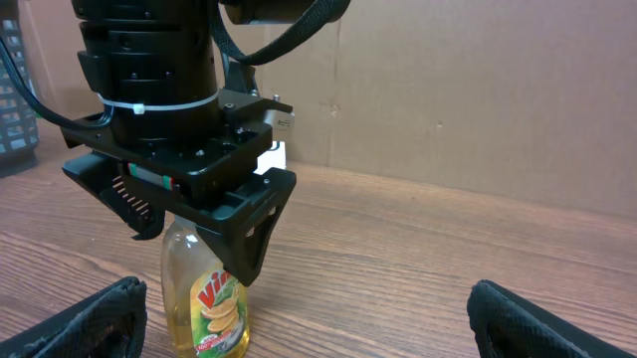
From the lens, the bottle at pixel (204, 293) is about 220 mm away.
The side of the gripper that the bottle at pixel (204, 293) is on is the left.
